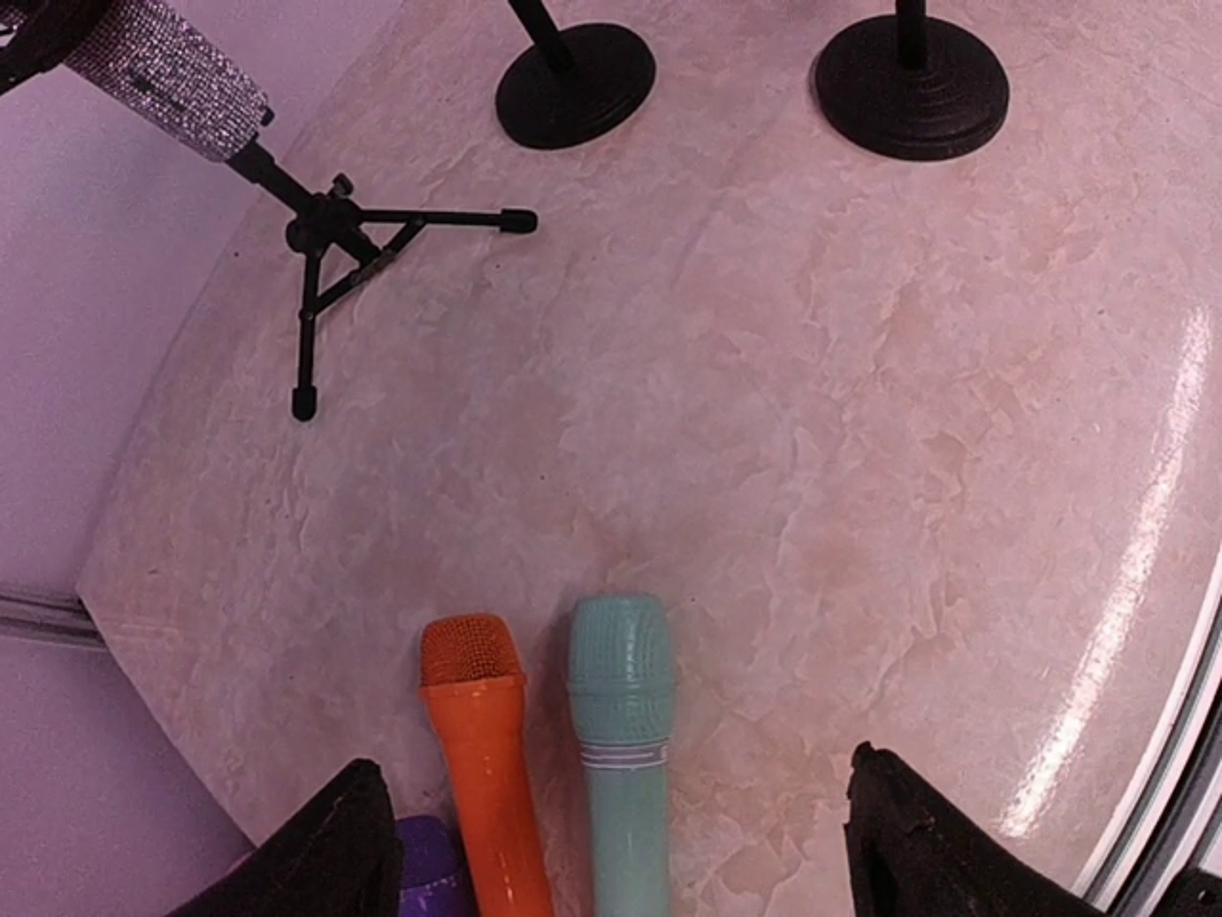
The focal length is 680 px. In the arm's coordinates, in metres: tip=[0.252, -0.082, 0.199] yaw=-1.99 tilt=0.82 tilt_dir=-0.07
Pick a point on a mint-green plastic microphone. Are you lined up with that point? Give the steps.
Mint-green plastic microphone: pixel (621, 663)
Going straight down, the gripper lands at: (778, 705)
Offset right in the picture ≈ -0.055 m
Offset up in the picture ≈ 0.021 m
Picture right, in the arm's axes = (cos(yaw), sin(yaw)) = (cos(-1.99), sin(-1.99)) = (-0.407, -0.913)
Picture up, in the arm's axes = (-sin(yaw), cos(yaw)) = (0.913, -0.407)
Move = offset right × picture right + offset up × picture up = -0.055 × (-0.407, -0.913) + 0.021 × (0.913, -0.407) = (0.042, 0.042) m
New position = tip + move = (0.252, -0.082) + (0.042, 0.042) = (0.294, -0.040) m
Length of the move = √(0.042² + 0.042²) = 0.059 m
Lined up (within 0.02 m)? 0.059 ≥ 0.02, so no
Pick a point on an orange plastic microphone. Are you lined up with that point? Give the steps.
Orange plastic microphone: pixel (472, 682)
Going straight down, the gripper lands at: (778, 705)
Offset right in the picture ≈ -0.120 m
Offset up in the picture ≈ 0.013 m
Picture right, in the arm's axes = (cos(yaw), sin(yaw)) = (cos(-1.99), sin(-1.99)) = (-0.407, -0.913)
Picture up, in the arm's axes = (-sin(yaw), cos(yaw)) = (0.913, -0.407)
Move = offset right × picture right + offset up × picture up = -0.120 × (-0.407, -0.913) + 0.013 × (0.913, -0.407) = (0.061, 0.104) m
New position = tip + move = (0.252, -0.082) + (0.061, 0.104) = (0.313, 0.022) m
Length of the move = √(0.061² + 0.104²) = 0.121 m
Lined up (within 0.02 m)? 0.121 ≥ 0.02, so no
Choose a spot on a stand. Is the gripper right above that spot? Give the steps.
Stand: pixel (905, 85)
Going straight down, the gripper lands at: (778, 705)
Offset right in the picture ≈ 0.110 m
Offset up in the picture ≈ 0.302 m
Picture right, in the arm's axes = (cos(yaw), sin(yaw)) = (cos(-1.99), sin(-1.99)) = (-0.407, -0.913)
Picture up, in the arm's axes = (-sin(yaw), cos(yaw)) = (0.913, -0.407)
Move = offset right × picture right + offset up × picture up = 0.110 × (-0.407, -0.913) + 0.302 × (0.913, -0.407) = (0.231, -0.223) m
New position = tip + move = (0.252, -0.082) + (0.231, -0.223) = (0.483, -0.305) m
Length of the move = √(0.231² + (-0.223)²) = 0.321 m
Lined up (within 0.02 m)? 0.321 ≥ 0.02, so no
